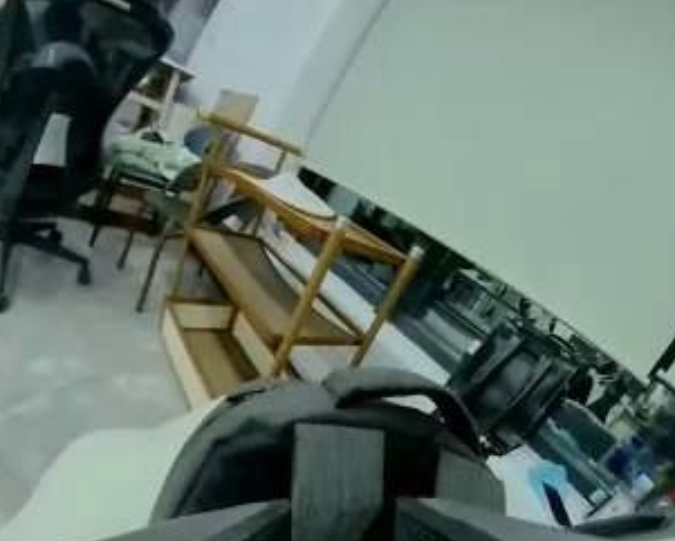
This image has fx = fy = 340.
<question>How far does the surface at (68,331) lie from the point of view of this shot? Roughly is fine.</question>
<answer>Estimated at 3 feet.</answer>
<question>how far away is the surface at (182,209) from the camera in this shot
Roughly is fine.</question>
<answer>Roughly 4 feet.</answer>
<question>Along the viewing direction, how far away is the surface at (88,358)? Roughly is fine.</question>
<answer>The surface at (88,358) sits about 3 feet away.</answer>
